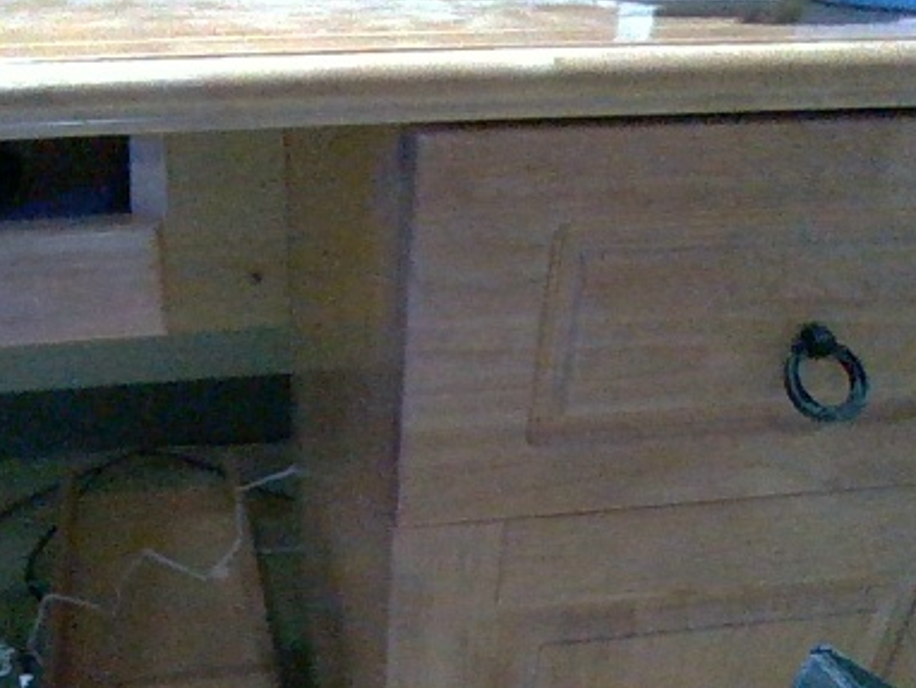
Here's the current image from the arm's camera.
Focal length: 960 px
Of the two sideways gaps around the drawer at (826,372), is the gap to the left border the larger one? yes
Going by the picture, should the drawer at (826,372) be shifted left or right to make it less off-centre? left
